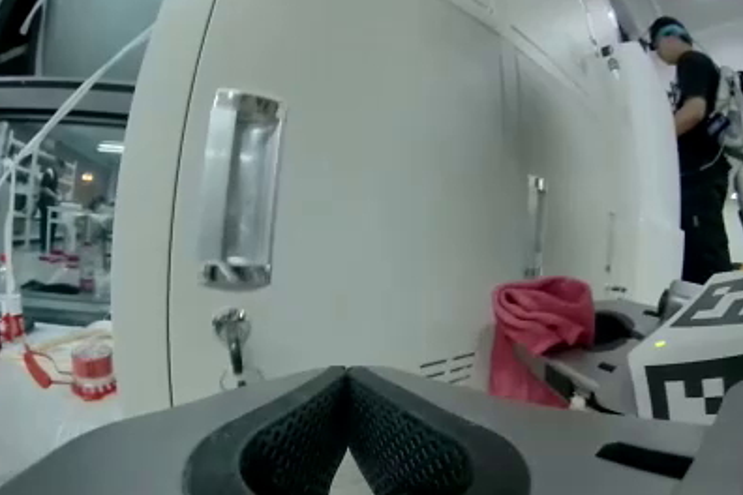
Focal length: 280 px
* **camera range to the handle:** 15.0 centimetres
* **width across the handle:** 4.0 centimetres
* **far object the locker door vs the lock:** the locker door
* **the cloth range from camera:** 16.2 centimetres
